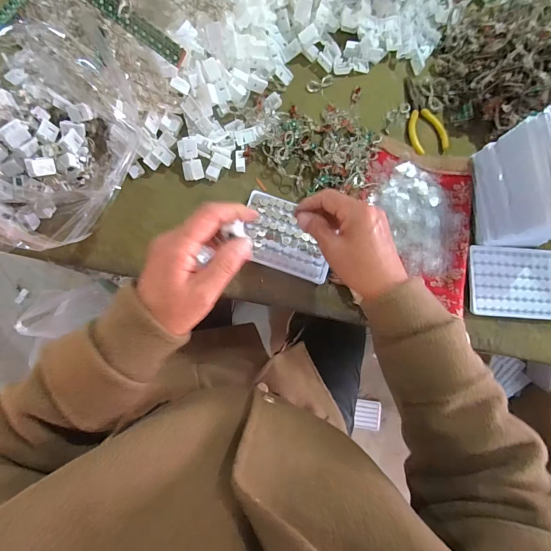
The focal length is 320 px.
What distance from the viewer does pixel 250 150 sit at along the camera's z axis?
444 mm

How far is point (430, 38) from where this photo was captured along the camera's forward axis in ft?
1.700

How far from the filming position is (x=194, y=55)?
404mm

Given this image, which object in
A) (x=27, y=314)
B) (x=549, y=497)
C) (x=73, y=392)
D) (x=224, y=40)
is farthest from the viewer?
(x=27, y=314)

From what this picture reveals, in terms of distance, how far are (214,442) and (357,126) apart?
0.446 meters

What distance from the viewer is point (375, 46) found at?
487 mm

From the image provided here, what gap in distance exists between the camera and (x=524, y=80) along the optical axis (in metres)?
0.462

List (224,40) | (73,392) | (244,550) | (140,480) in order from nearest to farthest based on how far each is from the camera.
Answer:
1. (244,550)
2. (140,480)
3. (73,392)
4. (224,40)

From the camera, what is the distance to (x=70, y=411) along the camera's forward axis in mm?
228

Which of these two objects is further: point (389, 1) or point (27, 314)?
point (27, 314)

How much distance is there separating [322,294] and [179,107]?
12.56 inches

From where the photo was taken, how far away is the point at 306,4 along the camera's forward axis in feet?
1.490

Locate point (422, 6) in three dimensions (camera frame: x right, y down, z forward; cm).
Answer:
(21.8, -41.2, 51.5)

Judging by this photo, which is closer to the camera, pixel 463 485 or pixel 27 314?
pixel 463 485

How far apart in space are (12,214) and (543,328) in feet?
2.318

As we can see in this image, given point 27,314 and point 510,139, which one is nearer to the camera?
point 510,139

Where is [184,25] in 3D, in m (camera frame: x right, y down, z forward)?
(-0.117, -0.311, 0.381)

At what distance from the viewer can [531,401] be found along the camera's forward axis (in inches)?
41.71

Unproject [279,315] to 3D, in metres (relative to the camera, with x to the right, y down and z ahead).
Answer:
(0.001, 0.138, 1.112)

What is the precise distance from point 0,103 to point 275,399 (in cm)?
43.9

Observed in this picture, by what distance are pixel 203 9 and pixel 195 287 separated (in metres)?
0.366

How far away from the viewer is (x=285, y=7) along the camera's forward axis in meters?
0.459

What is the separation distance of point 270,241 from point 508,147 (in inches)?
12.07
